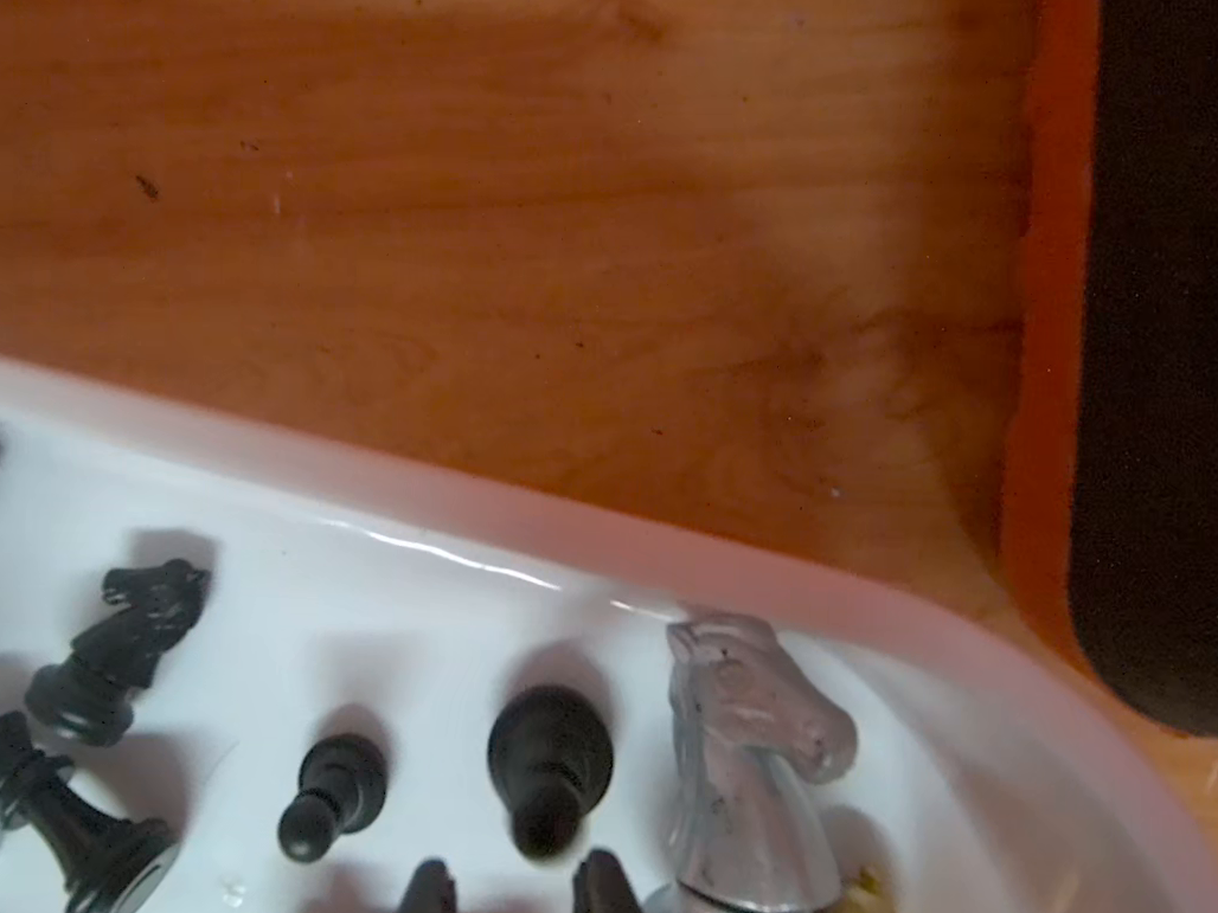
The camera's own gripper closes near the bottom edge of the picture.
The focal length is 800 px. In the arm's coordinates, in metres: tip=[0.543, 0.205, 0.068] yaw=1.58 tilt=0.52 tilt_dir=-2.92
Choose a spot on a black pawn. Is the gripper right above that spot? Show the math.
Black pawn: pixel (551, 759)
Where the gripper would land: (542, 819)
Offset right in the image ≈ 0.000 m
Offset up in the image ≈ 0.006 m
Image right, in the arm's axes = (cos(yaw), sin(yaw)) = (cos(1.58), sin(1.58)) = (-0.009, 1.000)
Image up, in the arm's axes = (-sin(yaw), cos(yaw)) = (-1.000, -0.009)
Move = offset right × image right + offset up × image up = 0.000 × (-0.009, 1.000) + 0.006 × (-1.000, -0.009) = (-0.006, 0.000) m
Target = tip + move = (0.543, 0.205) + (-0.006, 0.000) = (0.537, 0.205) m
Distance to move = √((-0.006)² + 0.000²) = 0.006 m
Lined up (within 0.02 m)? 0.006 < 0.02, so yes
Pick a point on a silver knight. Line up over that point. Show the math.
Silver knight: pixel (748, 748)
Where the gripper would land: (542, 819)
Offset right in the image ≈ 0.030 m
Offset up in the image ≈ 0.010 m
Image right, in the arm's axes = (cos(yaw), sin(yaw)) = (cos(1.58), sin(1.58)) = (-0.009, 1.000)
Image up, in the arm's axes = (-sin(yaw), cos(yaw)) = (-1.000, -0.009)
Move = offset right × image right + offset up × image up = 0.030 × (-0.009, 1.000) + 0.010 × (-1.000, -0.009) = (-0.010, 0.030) m
Target = tip + move = (0.543, 0.205) + (-0.010, 0.030) = (0.533, 0.235) m
Distance to move = √((-0.010)² + 0.030²) = 0.032 m
Lined up already (within 0.02 m)? 0.032 ≥ 0.02, so no
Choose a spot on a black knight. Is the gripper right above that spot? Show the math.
Black knight: pixel (128, 648)
Where the gripper would land: (542, 819)
Offset right in the image ≈ -0.073 m
Offset up in the image ≈ 0.019 m
Image right, in the arm's axes = (cos(yaw), sin(yaw)) = (cos(1.58), sin(1.58)) = (-0.009, 1.000)
Image up, in the arm's axes = (-sin(yaw), cos(yaw)) = (-1.000, -0.009)
Move = offset right × image right + offset up × image up = -0.073 × (-0.009, 1.000) + 0.019 × (-1.000, -0.009) = (-0.018, -0.073) m
Target = tip + move = (0.543, 0.205) + (-0.018, -0.073) = (0.525, 0.132) m
Distance to move = √((-0.018)² + (-0.073)²) = 0.075 m
Lined up (within 0.02 m)? 0.075 ≥ 0.02, so no
